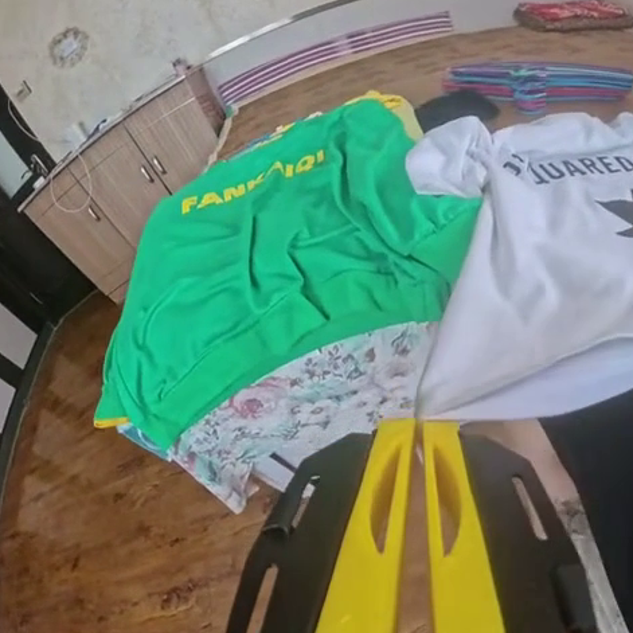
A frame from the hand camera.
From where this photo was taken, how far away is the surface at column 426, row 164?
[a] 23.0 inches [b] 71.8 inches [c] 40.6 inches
[a]
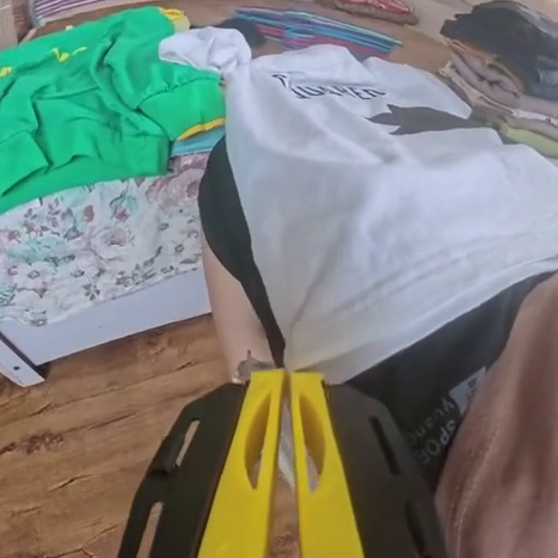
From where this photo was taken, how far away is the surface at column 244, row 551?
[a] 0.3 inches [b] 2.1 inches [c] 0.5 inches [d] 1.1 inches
[b]
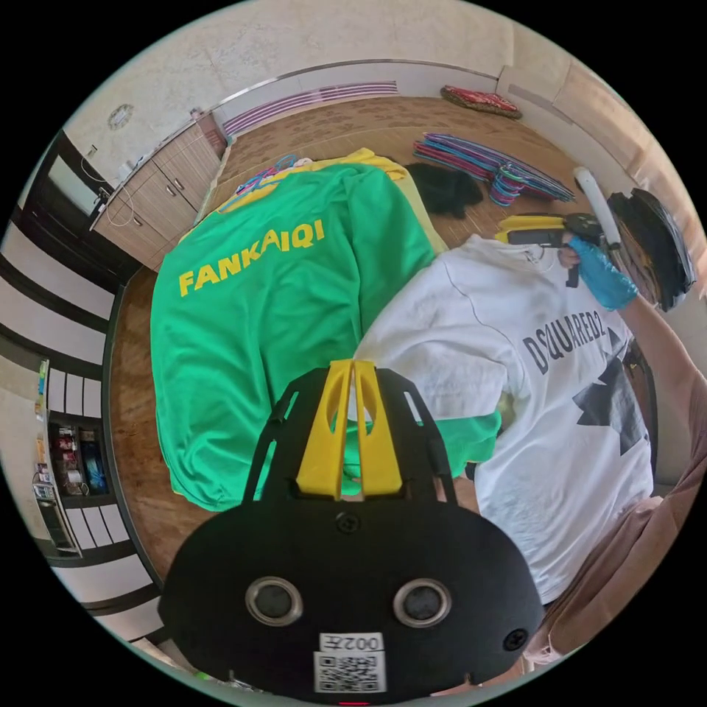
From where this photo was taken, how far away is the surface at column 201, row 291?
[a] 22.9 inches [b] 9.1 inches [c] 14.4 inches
[c]
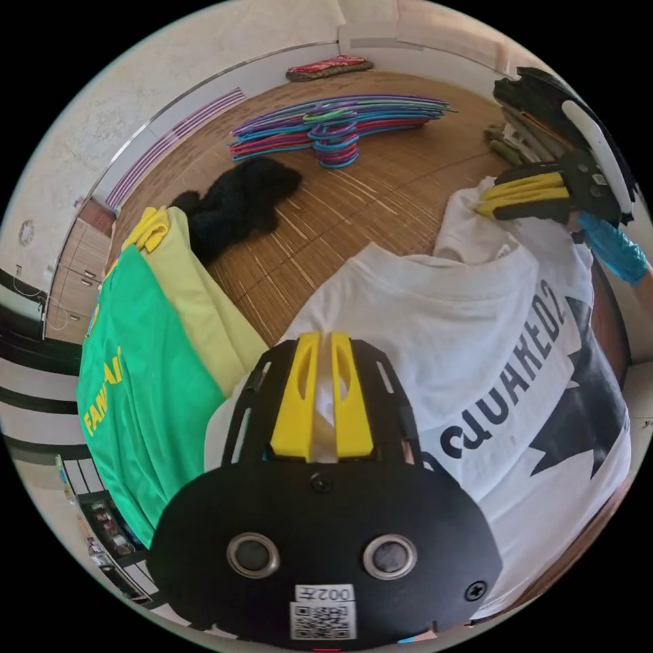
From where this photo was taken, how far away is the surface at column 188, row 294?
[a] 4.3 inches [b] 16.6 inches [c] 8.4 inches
[c]
